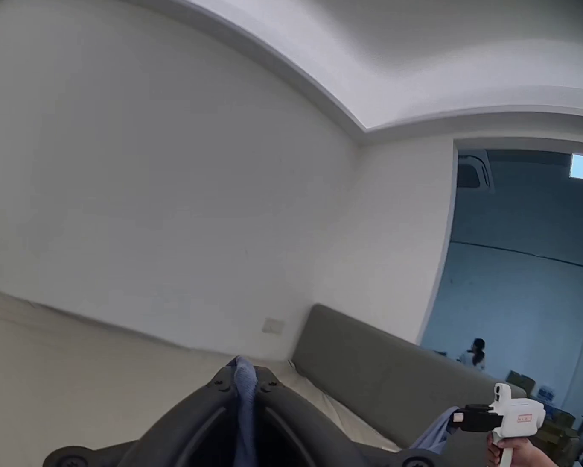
From where the camera sits, does the spot at (319, 268) lie nearer than the spot at (171, 270)? Reply YES or NO.
=> NO
From where the camera sits, does the spot at (176, 313) lie nearer than the spot at (412, 124)? Reply YES or NO.
=> YES
From where the camera sits, does the spot at (365, 108) lie nearer than the spot at (234, 129)? Reply YES or NO.
=> NO
Need depth of the spot at (426, 199) from the camera. In m, please. Reply in plain English.
=> The distance between the lens and the spot at (426, 199) is 1.42 meters.
Distance, the spot at (412, 124) to the spot at (319, 268)? In m, please. Reply in plain English.
=> distance from the spot at (412, 124) to the spot at (319, 268) is roughly 1.26 meters
Find the real distance, not the image one, between the spot at (365, 108) and the spot at (176, 313). In m, please. Reply in plain English.
=> distance from the spot at (365, 108) to the spot at (176, 313) is roughly 2.15 meters
